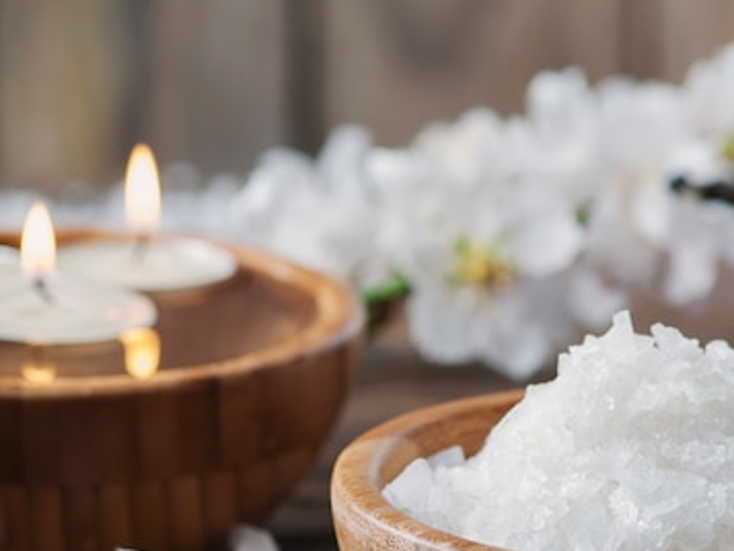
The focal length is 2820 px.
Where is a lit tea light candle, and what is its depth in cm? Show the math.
Location: (147, 243)
Endpoints: (68, 243), (229, 276)
Span in pixels = √((229 - 68)² + (276 - 243)²) = 164 px
Real span ≈ 3.5 cm
Distance from the camera = focal length · real span / span in pixels = 2820 · 3.5 / 164 = 60.2 cm
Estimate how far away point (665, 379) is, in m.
0.48
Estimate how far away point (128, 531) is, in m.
0.55
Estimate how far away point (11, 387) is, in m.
0.54
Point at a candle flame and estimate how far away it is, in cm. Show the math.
Location: (142, 192)
Endpoints: (140, 144), (142, 235)
Span in pixels = √((142 - 140)² + (235 - 144)²) = 91 px
Real span ≈ 2.0 cm
Distance from the camera = focal length · real span / span in pixels = 2820 · 2.0 / 91 = 62.0 cm
